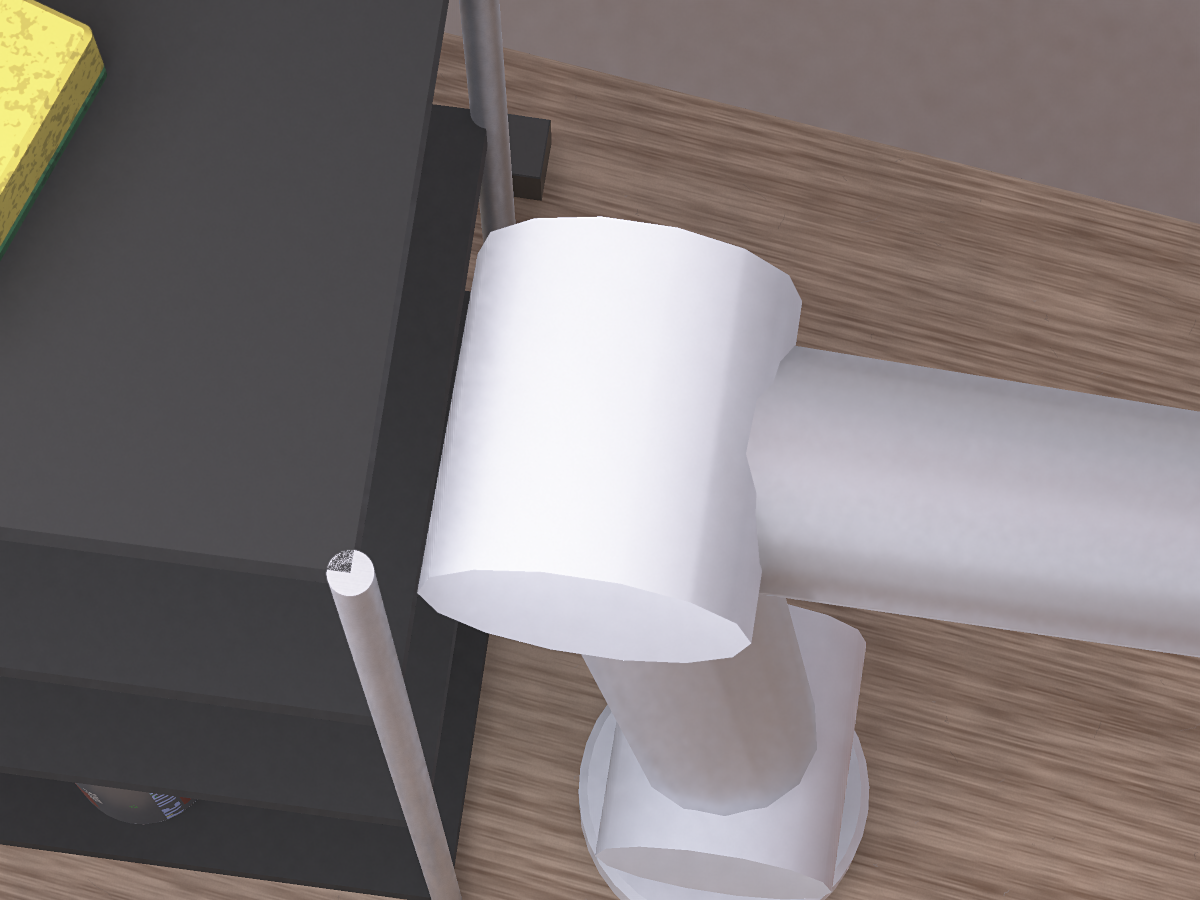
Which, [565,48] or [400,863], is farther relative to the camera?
[565,48]

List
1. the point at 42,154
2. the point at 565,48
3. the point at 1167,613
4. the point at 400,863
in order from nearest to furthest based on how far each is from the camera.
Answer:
the point at 42,154
the point at 1167,613
the point at 400,863
the point at 565,48

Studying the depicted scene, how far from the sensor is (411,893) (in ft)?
5.037

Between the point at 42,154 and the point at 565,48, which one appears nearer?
the point at 42,154

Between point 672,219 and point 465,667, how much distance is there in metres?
0.251

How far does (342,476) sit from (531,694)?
2.092ft

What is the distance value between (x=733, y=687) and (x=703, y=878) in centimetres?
26.9

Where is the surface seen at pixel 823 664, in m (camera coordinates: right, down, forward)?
(0.095, 0.091, 1.412)

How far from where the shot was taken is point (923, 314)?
1631mm

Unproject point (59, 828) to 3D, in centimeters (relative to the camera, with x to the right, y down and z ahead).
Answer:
(-25.0, 17.5, 154.4)

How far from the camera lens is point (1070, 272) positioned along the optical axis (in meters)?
1.637

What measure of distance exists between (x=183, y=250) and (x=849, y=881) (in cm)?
68.1

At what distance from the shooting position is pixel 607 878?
5.028 ft

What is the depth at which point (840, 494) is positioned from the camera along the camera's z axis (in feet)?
3.287

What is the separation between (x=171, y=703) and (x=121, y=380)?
41.2 cm

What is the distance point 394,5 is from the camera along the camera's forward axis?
0.992 metres

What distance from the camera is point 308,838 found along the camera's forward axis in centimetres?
154.3

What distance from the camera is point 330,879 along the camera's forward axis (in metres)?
1.537

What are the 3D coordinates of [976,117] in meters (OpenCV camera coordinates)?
(0.250, -0.221, 2.211)

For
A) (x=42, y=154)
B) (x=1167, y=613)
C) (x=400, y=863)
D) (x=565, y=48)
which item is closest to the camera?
(x=42, y=154)

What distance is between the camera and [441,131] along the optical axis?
120.1cm

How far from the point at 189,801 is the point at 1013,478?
62.6 centimetres
